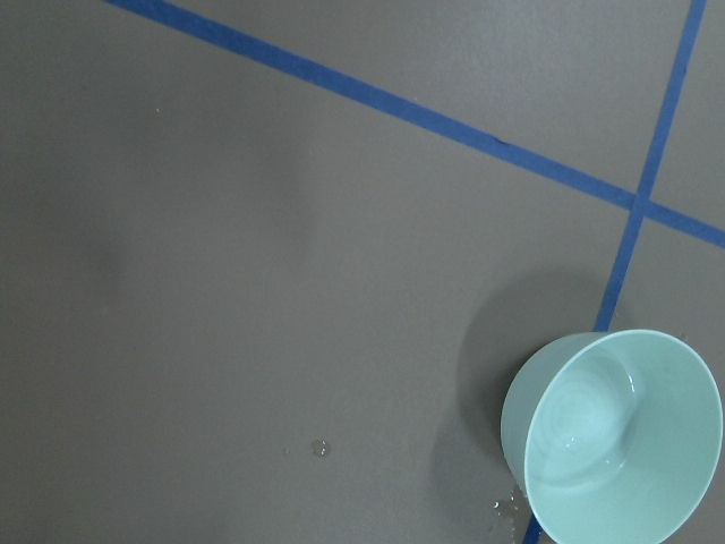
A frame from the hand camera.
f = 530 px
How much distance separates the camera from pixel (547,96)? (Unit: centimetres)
28.4 centimetres

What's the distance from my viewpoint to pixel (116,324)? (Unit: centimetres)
24.4 centimetres

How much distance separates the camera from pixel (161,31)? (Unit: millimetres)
237 millimetres

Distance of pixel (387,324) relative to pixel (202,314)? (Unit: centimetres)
9.3 centimetres

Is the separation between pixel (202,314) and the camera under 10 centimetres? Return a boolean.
False

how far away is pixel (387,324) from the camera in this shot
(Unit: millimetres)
275 millimetres

